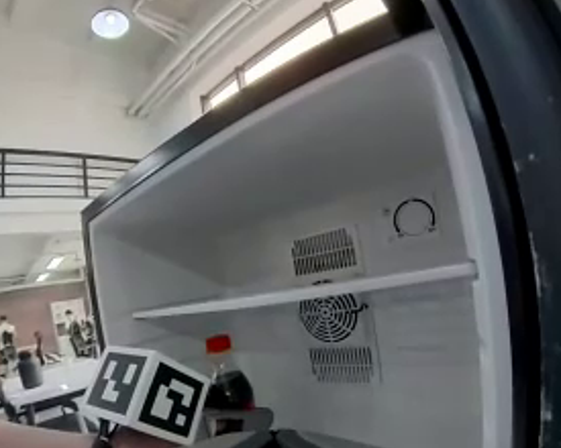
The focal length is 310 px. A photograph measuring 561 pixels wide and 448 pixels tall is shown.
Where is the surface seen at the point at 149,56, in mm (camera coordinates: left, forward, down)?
(2298, 5165, -3109)

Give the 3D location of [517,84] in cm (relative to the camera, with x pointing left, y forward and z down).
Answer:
(-6.3, 7.1, -4.0)

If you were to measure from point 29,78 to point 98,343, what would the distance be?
18.292 feet

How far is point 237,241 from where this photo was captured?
46.6 centimetres

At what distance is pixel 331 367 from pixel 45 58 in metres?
5.976

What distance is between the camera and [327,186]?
1.079 ft

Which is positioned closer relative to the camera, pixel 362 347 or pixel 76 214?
pixel 362 347

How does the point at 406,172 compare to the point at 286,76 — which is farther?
the point at 406,172

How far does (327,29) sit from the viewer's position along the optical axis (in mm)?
3732

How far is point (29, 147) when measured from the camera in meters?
3.764

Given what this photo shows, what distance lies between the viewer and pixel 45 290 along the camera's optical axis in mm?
4626

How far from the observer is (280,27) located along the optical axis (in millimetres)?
4028

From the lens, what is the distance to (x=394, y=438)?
31.2 centimetres

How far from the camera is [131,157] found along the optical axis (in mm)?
5011

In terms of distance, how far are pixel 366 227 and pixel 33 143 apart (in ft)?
17.062

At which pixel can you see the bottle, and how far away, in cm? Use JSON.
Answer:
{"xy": [225, 373], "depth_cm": 32.3}

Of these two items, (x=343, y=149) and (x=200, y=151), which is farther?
(x=343, y=149)

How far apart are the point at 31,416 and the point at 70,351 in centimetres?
461.5
